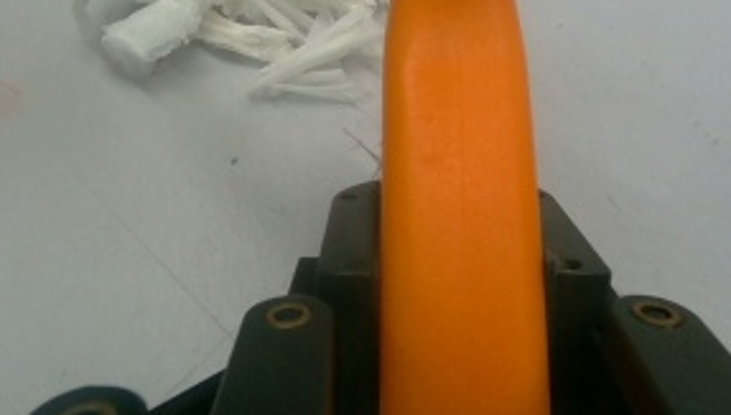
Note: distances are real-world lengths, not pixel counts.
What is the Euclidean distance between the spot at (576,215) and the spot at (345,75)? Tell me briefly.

approx 10.5cm

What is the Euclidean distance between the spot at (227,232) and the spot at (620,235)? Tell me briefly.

approx 13.5cm

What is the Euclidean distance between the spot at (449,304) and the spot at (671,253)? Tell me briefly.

approx 13.4cm

